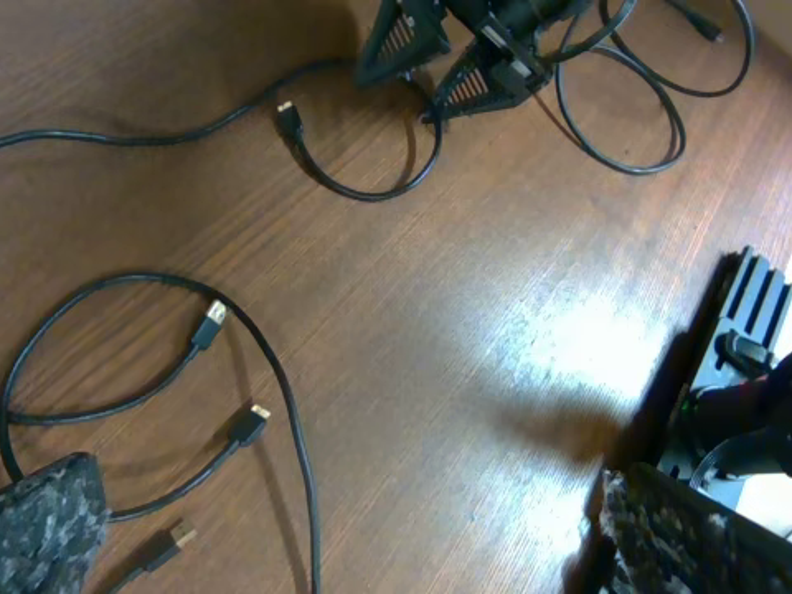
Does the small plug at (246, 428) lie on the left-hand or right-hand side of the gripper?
left
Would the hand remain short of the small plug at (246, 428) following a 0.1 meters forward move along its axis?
yes
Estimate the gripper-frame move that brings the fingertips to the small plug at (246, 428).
left by 0.078 meters, down by 0.149 meters and forward by 0.195 meters
